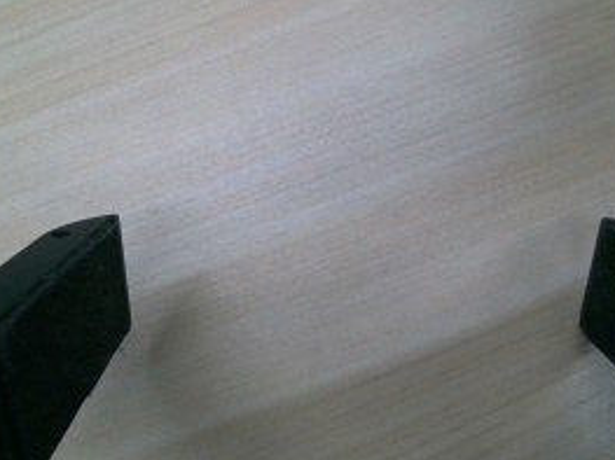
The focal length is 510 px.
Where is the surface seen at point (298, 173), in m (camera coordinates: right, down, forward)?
(-0.002, -0.013, 0.116)

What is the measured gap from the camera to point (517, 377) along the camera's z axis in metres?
0.10

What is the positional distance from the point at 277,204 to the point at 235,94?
3.0 centimetres

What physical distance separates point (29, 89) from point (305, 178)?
2.87 inches

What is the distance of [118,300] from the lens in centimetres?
8.9

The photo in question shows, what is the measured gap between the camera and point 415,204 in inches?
4.39

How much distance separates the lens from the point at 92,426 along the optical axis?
10.6 centimetres

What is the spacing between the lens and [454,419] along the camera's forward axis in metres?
0.10

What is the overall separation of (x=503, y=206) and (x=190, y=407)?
0.260 ft

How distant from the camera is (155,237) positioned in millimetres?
115

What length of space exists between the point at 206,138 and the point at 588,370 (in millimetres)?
96

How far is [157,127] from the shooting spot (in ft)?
0.40

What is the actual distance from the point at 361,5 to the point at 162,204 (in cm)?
6.8

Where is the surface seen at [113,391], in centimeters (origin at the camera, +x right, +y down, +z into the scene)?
(-4.1, 3.4, 10.7)

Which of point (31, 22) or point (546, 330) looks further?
point (31, 22)

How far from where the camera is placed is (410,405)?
4.00 inches

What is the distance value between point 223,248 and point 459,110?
0.06 meters

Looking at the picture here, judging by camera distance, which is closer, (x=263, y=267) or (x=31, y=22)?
(x=263, y=267)

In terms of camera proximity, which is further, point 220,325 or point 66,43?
point 66,43

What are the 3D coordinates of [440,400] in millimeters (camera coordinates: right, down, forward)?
(27, 35, 101)

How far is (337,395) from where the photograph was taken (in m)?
0.10
